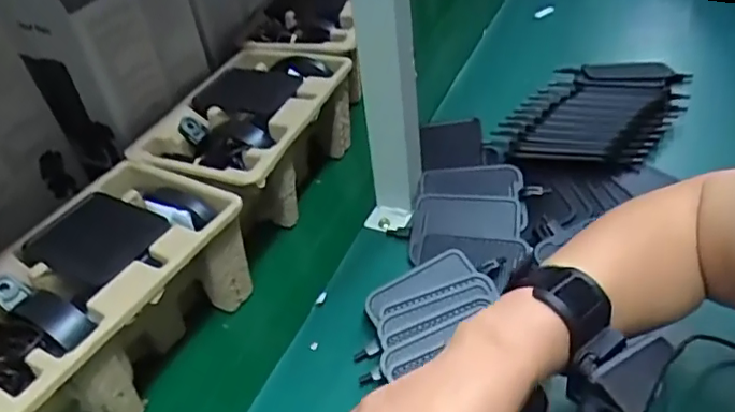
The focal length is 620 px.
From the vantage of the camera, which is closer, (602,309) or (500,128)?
(602,309)

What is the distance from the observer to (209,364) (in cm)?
56.6

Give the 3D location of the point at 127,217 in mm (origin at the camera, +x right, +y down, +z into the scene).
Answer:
(-200, 9, 512)

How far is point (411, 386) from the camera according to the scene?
338 mm

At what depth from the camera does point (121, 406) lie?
1.513ft

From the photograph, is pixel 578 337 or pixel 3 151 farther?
pixel 3 151

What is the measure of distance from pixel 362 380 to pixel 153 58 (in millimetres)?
394

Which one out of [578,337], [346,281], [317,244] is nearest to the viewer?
[578,337]

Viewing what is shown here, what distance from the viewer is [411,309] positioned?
0.50m

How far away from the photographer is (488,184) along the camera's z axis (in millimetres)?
598

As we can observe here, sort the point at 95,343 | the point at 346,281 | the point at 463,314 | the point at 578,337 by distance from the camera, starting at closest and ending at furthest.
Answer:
the point at 578,337
the point at 95,343
the point at 463,314
the point at 346,281

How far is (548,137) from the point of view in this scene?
613mm

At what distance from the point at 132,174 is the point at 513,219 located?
350 mm

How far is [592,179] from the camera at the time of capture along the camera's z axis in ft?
1.92

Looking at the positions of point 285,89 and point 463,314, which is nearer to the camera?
point 463,314

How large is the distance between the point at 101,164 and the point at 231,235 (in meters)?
0.24

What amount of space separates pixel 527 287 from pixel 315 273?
375 millimetres

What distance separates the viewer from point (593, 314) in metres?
0.33

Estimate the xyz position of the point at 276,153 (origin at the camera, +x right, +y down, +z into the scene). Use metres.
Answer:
(-0.082, -0.047, 0.555)

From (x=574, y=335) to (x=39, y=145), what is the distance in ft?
1.79

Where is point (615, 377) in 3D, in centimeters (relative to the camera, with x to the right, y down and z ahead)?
(12.7, 8.8, 31.7)

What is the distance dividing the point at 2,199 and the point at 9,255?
13.5cm

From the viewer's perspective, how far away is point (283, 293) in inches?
24.97
